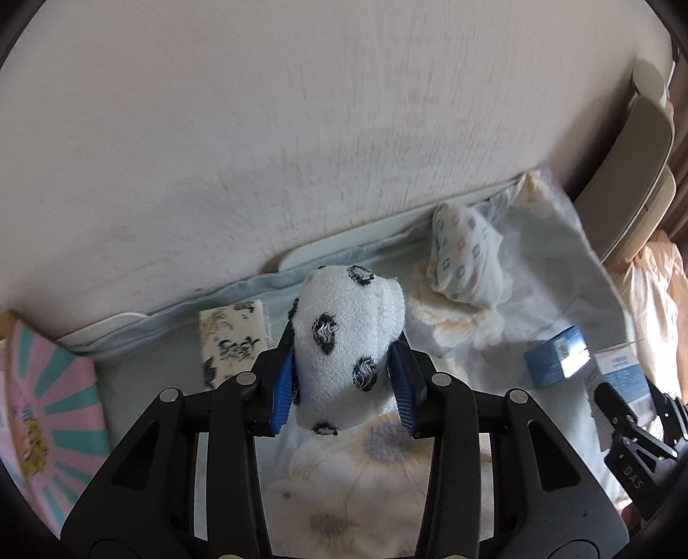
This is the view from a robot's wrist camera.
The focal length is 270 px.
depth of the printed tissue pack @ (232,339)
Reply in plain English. Along the camera's viewing axis, the printed tissue pack @ (232,339) is 15.4 cm out.
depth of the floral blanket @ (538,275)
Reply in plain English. Along the camera's viewing axis, the floral blanket @ (538,275) is 20.2 cm out.
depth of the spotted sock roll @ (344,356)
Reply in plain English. Along the camera's viewing axis, the spotted sock roll @ (344,356) is 10.1 cm out.
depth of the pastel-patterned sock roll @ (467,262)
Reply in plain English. Along the camera's viewing axis, the pastel-patterned sock roll @ (467,262) is 17.1 cm out.
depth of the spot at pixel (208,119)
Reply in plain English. Along the camera's viewing axis, the spot at pixel (208,119) is 8.2 cm out.
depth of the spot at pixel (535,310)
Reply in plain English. Along the camera's viewing axis, the spot at pixel (535,310) is 18.4 cm out.
